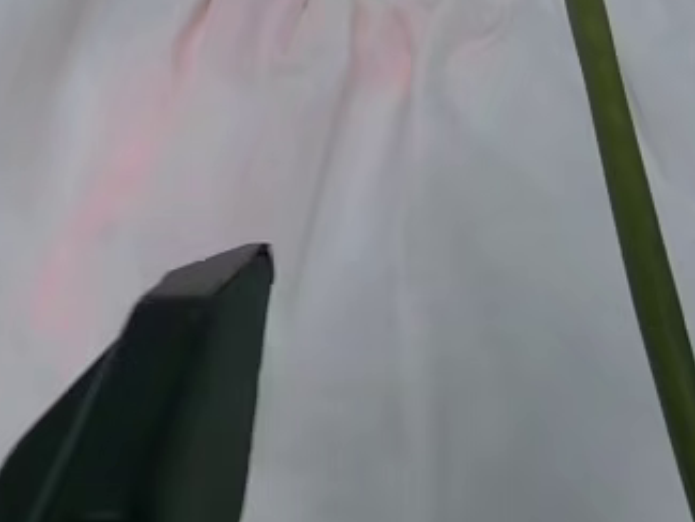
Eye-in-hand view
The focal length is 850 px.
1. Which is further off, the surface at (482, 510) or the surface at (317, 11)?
The surface at (317, 11)
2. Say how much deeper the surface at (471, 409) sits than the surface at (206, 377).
11.0 cm
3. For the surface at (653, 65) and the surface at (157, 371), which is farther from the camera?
The surface at (653, 65)
